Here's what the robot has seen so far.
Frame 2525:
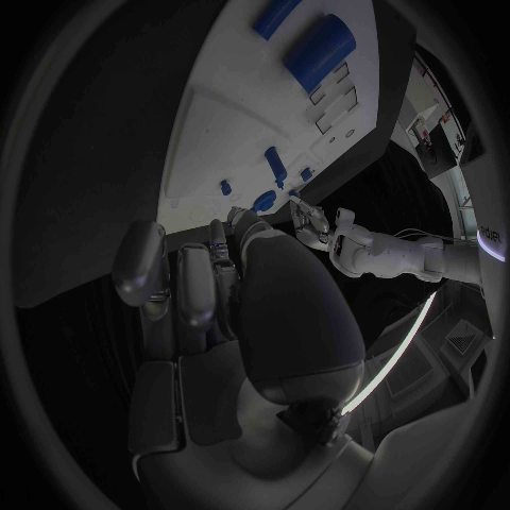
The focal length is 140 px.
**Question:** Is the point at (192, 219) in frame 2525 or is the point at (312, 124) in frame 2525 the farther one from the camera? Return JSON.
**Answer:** {"estimate": "point at (192, 219) in frame 2525"}

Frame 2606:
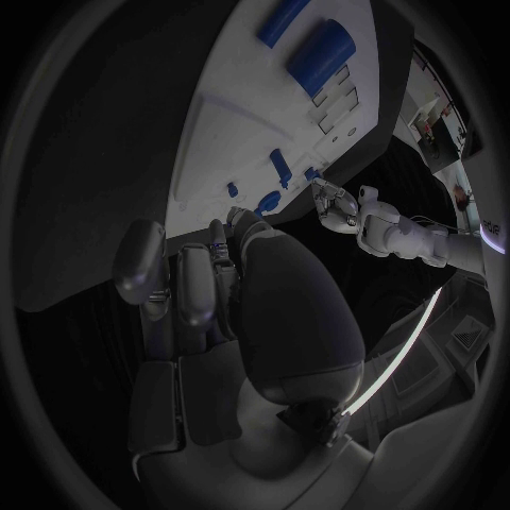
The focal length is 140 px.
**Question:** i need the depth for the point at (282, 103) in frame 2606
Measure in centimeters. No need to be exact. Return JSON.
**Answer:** {"estimate_cm": 12}

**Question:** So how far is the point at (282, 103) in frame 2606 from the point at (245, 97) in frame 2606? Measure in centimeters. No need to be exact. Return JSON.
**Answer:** {"estimate_cm": 5}

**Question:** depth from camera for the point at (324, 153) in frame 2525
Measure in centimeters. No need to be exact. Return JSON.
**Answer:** {"estimate_cm": 25}

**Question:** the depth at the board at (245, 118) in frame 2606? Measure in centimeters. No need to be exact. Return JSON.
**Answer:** {"estimate_cm": 11}

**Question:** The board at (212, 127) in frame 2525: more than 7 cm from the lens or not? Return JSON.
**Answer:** {"estimate": true}

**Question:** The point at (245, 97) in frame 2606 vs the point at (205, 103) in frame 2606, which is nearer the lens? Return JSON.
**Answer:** {"estimate": "point at (205, 103) in frame 2606"}

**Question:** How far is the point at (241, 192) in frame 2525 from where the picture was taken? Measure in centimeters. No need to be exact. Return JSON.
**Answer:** {"estimate_cm": 24}

